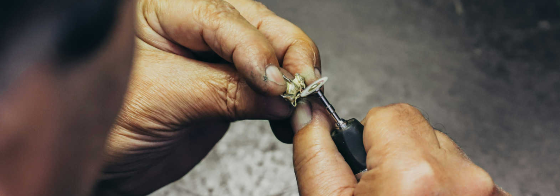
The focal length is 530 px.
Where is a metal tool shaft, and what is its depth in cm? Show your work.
Location: (330, 108)
Edge pixels: (317, 90), (341, 124)
Apparent span = √((341 - 317)² + (124 - 90)²) = 42 px
True span ≈ 2.4 cm
Depth = focal length × true span / apparent span = 530 × 2.4 / 42 = 30.3 cm
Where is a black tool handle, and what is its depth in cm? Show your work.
Location: (351, 144)
Edge pixels: (345, 121), (359, 172)
Apparent span = √((359 - 345)² + (172 - 121)²) = 53 px
True span ≈ 2.9 cm
Depth = focal length × true span / apparent span = 530 × 2.9 / 53 = 29.0 cm
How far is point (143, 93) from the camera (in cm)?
31.9
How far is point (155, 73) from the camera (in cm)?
32.3
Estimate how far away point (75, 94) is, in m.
0.146
